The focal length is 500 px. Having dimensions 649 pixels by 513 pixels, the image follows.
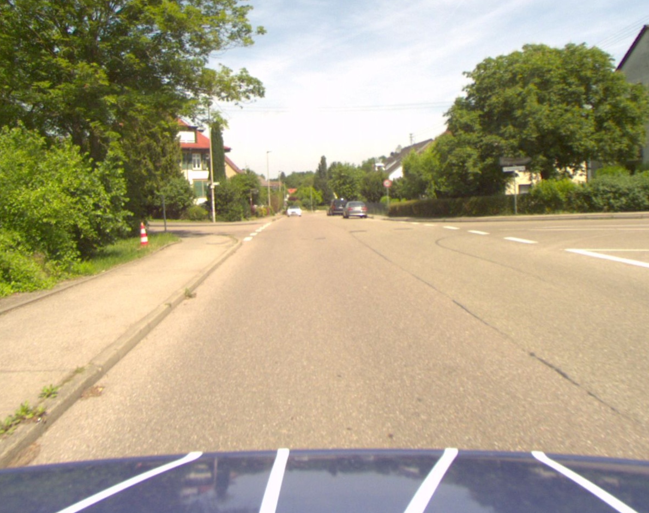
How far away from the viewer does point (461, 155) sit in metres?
26.6

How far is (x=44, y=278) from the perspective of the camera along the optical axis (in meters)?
8.62

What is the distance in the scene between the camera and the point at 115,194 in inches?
444

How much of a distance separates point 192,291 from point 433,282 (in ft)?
13.8

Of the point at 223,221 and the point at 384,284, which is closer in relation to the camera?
the point at 384,284

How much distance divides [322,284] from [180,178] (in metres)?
33.0

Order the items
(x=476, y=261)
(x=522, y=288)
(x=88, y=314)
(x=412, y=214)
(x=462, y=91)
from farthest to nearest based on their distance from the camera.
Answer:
(x=412, y=214) > (x=462, y=91) > (x=476, y=261) > (x=522, y=288) > (x=88, y=314)

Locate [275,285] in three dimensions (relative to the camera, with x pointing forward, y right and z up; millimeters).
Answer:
(9359, -969, -506)

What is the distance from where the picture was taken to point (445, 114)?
31775 mm

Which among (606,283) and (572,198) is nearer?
(606,283)

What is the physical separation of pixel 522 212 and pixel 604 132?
6.99m

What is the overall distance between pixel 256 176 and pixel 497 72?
22.3 meters

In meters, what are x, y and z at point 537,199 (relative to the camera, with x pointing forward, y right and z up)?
(25.37, 10.40, 2.95)

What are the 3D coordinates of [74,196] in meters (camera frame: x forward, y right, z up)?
(10.02, -5.32, 1.27)

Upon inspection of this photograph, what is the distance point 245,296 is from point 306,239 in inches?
408

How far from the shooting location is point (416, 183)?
46900mm

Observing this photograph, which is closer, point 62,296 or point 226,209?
point 62,296

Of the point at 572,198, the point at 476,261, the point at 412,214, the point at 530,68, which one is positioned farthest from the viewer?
the point at 412,214

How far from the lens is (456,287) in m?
8.69

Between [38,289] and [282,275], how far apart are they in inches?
170

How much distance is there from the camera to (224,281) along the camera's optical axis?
9.67 meters

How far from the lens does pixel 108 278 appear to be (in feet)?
31.3

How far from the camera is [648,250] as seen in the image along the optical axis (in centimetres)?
1204
